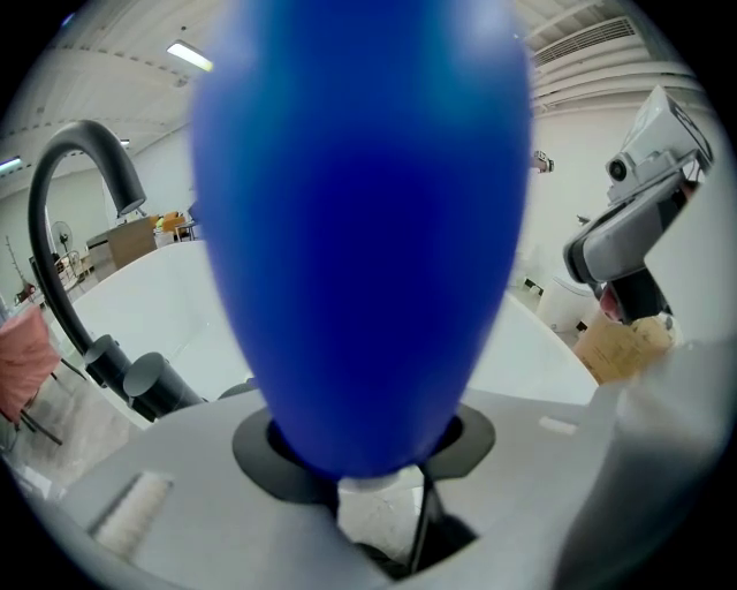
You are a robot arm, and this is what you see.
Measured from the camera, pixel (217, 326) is 78.7 centimeters away.
